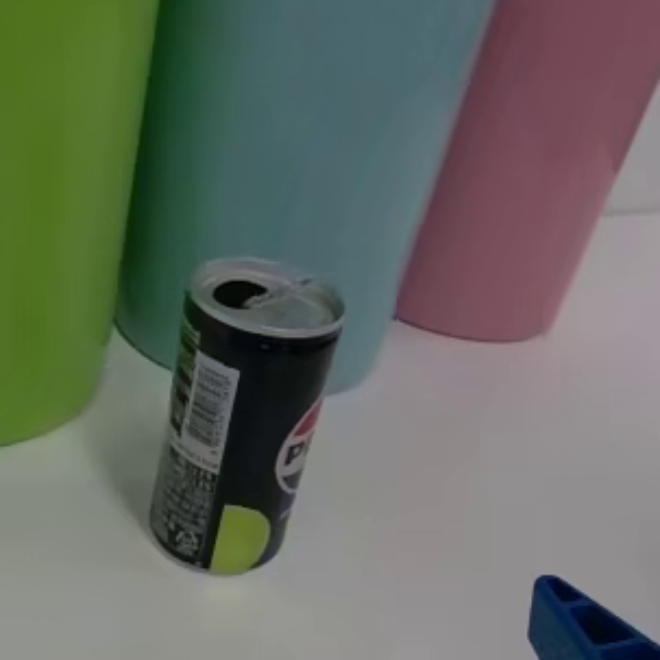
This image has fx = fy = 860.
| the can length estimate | 0.11 meters. |
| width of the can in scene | 0.05 meters. |
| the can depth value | 0.26 meters. |
